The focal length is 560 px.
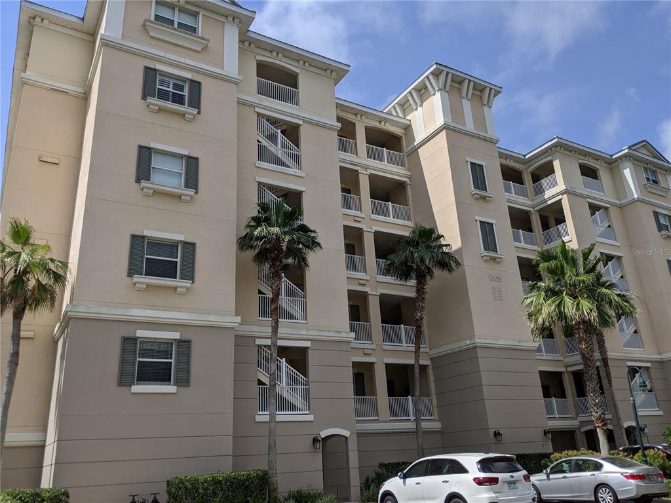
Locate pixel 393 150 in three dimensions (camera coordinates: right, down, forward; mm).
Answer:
(3592, -6271, 34688)

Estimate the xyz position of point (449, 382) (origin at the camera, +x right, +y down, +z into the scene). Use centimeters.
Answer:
(559, 639, 2739)

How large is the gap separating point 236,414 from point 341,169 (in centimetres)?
1559

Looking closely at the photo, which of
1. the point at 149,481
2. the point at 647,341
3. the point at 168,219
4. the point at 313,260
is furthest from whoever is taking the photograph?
the point at 647,341

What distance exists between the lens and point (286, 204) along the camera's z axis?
2631 centimetres

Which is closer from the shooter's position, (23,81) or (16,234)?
(16,234)

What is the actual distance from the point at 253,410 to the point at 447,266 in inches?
454

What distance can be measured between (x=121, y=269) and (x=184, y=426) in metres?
5.57

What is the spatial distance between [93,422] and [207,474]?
150 inches

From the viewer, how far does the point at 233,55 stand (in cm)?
2430

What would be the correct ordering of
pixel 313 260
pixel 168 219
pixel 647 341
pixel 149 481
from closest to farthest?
pixel 149 481 < pixel 168 219 < pixel 313 260 < pixel 647 341

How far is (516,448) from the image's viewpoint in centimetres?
2527

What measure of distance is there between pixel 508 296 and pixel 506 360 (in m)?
3.50

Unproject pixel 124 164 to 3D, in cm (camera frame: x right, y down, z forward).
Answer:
(-756, -311, 2003)

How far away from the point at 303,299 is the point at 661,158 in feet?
102

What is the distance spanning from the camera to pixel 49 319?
20422 mm

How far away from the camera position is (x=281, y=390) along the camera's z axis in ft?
69.9

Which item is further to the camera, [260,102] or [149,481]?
[260,102]

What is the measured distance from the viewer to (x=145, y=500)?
16.6 metres

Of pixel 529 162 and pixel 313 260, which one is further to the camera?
pixel 529 162

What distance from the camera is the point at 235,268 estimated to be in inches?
840

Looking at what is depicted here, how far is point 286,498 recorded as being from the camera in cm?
1939

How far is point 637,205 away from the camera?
3703 centimetres
